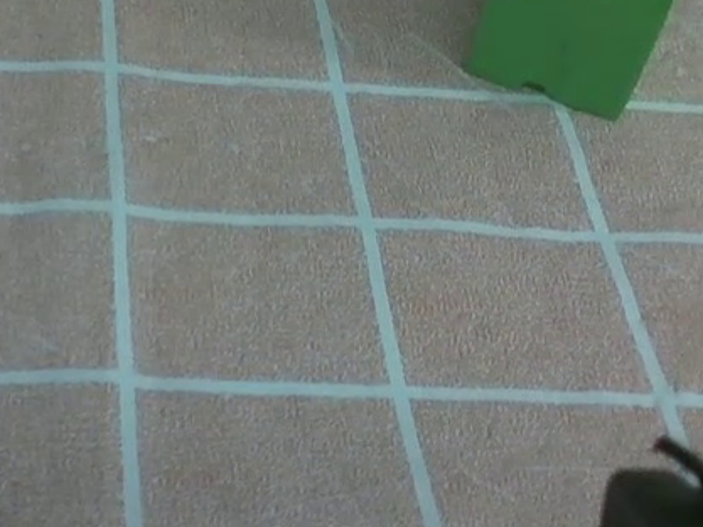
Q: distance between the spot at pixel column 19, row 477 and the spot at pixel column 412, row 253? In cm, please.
About 8.9 cm.

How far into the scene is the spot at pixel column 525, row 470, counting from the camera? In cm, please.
25.7 cm from the camera.

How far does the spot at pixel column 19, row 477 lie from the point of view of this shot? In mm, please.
230 mm, roughly.

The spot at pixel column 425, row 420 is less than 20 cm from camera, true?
no

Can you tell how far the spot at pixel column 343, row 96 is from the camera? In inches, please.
I'd estimate 12.2 in.

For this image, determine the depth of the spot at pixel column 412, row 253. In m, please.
0.284 m, roughly.

